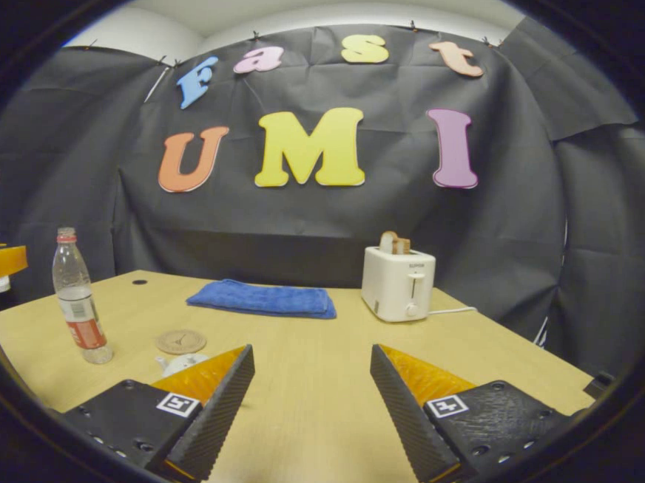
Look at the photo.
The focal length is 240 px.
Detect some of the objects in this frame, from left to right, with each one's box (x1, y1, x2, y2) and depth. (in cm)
1. round wooden coaster: [157, 329, 206, 354], 34.7 cm
2. colorful letter: [158, 126, 229, 192], 76.8 cm
3. colorful letter: [177, 56, 218, 109], 76.5 cm
4. blue towel: [186, 279, 337, 319], 56.1 cm
5. colorful letter: [254, 108, 365, 187], 66.6 cm
6. white toaster: [361, 247, 436, 322], 46.9 cm
7. colorful letter: [427, 109, 478, 189], 58.9 cm

